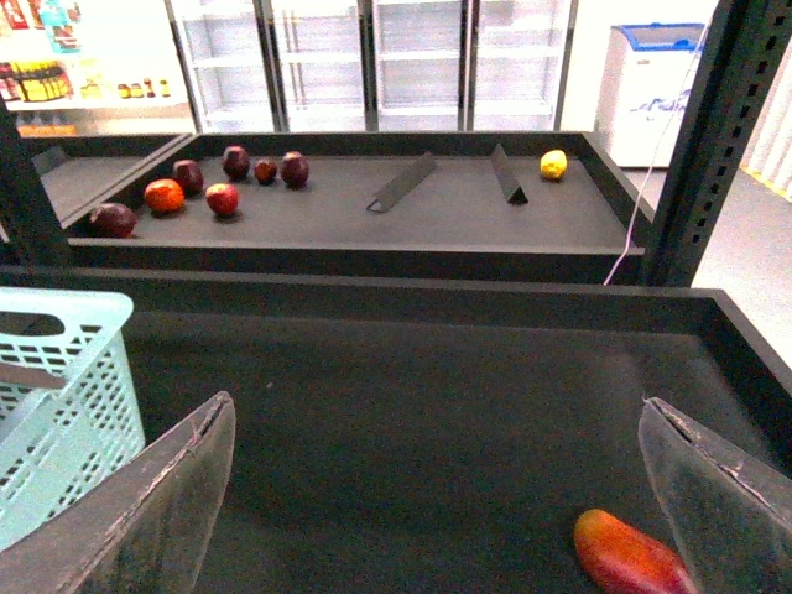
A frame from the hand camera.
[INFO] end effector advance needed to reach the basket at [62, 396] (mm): 238
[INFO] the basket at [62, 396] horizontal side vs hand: left
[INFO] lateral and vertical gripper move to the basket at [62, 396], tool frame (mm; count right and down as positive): -289, 203
